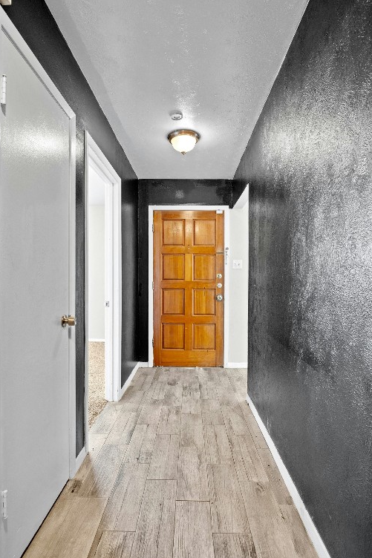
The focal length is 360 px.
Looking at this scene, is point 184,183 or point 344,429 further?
point 184,183

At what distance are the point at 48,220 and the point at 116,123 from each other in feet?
5.28

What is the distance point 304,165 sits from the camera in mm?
1663

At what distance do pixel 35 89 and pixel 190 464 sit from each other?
214cm

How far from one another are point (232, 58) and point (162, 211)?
267 centimetres

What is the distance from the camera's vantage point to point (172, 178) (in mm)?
4627

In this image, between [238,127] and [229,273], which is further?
[229,273]

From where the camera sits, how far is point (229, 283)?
4667mm

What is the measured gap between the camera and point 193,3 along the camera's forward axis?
166cm

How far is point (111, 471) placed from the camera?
6.95 ft

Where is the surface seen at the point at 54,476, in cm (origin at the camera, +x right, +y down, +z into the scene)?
(-65, 97, 180)

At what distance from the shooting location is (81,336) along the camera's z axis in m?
2.26

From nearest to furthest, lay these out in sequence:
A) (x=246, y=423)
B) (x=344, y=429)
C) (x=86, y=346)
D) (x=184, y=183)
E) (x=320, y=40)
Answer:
(x=344, y=429) → (x=320, y=40) → (x=86, y=346) → (x=246, y=423) → (x=184, y=183)

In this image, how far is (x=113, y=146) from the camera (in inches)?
124

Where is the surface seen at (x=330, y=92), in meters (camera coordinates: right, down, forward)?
(0.53, -0.69, 1.35)

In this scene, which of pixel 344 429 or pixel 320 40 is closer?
pixel 344 429

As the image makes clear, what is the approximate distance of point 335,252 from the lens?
130 cm

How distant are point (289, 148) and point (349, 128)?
29.0 inches

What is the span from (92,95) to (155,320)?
2.84m

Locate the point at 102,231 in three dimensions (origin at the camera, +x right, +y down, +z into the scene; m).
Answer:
(-1.49, -0.86, 6.54)

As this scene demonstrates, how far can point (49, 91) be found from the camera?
1709mm

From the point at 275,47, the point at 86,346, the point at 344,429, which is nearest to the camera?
the point at 344,429

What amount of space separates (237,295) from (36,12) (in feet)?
11.9
